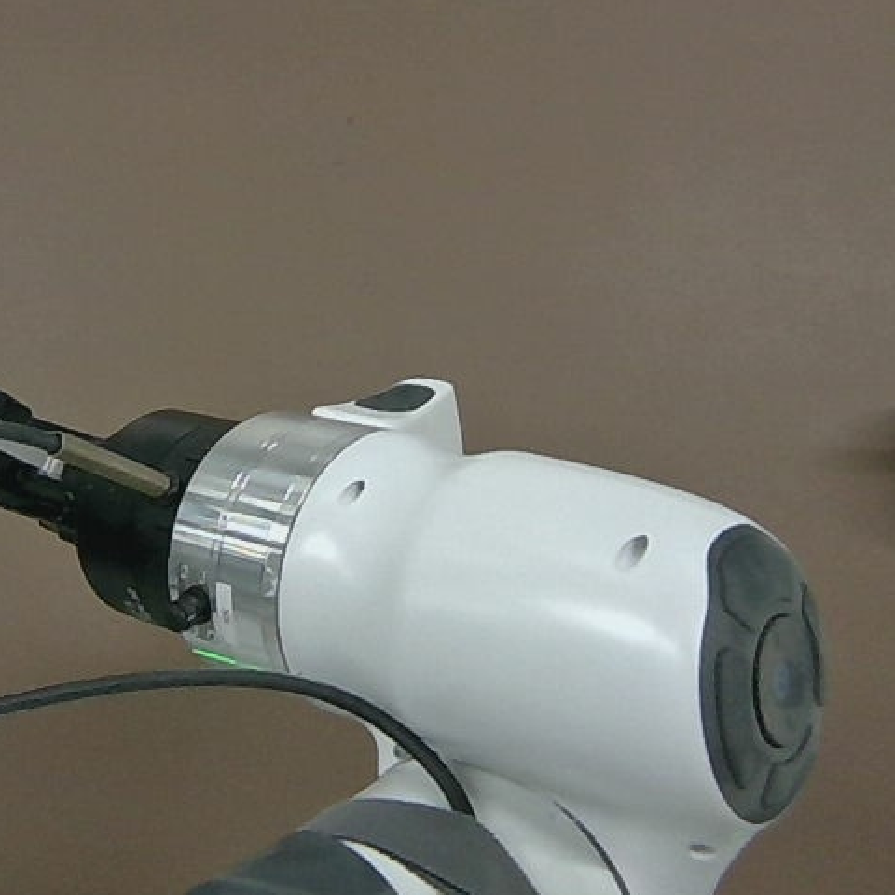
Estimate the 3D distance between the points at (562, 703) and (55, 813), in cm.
61.0
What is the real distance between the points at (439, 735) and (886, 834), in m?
0.631
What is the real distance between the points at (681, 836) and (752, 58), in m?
0.713
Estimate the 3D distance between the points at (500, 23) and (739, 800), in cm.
71.2
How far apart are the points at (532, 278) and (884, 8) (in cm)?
32.9
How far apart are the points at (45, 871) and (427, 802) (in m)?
0.570
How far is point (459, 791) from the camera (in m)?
0.346
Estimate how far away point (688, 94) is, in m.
0.920
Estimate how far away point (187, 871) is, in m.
0.826
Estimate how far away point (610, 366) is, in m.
0.886
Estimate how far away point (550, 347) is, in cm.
88.6
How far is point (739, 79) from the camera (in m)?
0.919
